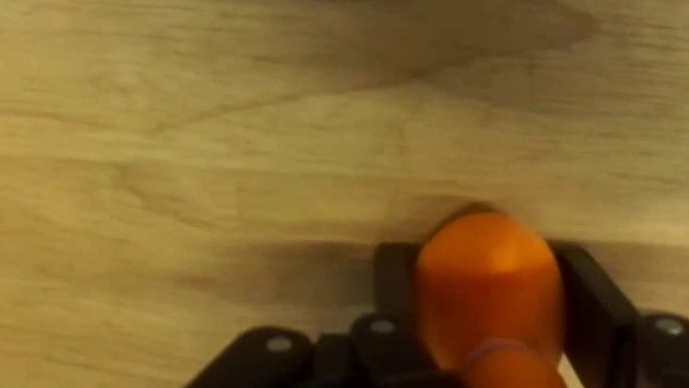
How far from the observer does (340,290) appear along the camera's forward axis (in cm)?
17.3

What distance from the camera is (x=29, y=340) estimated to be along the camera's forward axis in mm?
184

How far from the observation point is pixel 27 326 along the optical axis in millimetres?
182

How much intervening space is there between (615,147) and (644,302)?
0.136 feet

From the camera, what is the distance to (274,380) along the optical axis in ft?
0.352

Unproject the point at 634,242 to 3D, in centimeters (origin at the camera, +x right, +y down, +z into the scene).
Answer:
(7.0, 1.2, 16.5)

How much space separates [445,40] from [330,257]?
5.8 centimetres

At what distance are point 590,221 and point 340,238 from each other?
0.197ft

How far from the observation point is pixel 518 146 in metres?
0.159

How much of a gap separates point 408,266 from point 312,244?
25 millimetres

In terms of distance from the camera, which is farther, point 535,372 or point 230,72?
point 230,72

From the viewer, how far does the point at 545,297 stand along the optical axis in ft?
0.486

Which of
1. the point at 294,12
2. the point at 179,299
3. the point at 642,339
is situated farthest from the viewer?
the point at 179,299

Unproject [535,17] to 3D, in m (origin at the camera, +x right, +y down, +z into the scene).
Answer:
(0.041, -0.038, 0.149)

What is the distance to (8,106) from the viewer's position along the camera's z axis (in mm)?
164

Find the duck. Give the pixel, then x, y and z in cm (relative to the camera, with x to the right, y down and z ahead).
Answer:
(489,293), at (3.1, 2.1, 14.5)

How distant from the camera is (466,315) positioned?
145 mm

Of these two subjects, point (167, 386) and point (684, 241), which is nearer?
point (684, 241)
